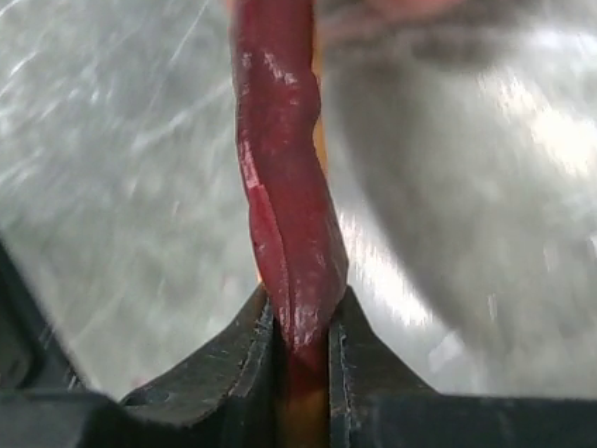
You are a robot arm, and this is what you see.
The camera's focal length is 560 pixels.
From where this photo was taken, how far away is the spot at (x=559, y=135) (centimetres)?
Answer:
It's roughly 21.8 cm from the lens.
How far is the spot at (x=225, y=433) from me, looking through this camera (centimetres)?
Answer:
About 6.2 cm.
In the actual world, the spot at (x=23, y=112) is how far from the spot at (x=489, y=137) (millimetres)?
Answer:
Around 301 mm.
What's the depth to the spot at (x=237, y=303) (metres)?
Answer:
That's 0.286 m.
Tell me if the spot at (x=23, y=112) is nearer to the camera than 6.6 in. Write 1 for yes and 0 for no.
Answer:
0
